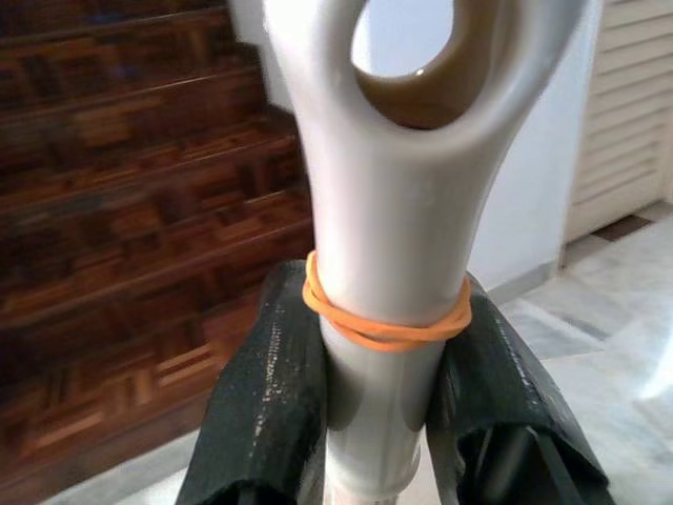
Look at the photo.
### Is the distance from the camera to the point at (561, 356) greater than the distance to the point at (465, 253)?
Yes.

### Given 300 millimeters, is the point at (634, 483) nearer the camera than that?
No.

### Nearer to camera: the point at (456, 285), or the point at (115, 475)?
The point at (456, 285).

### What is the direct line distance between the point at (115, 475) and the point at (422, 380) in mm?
978 millimeters.

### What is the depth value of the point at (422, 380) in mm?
67 millimeters.

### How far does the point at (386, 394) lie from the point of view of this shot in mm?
67 millimeters.

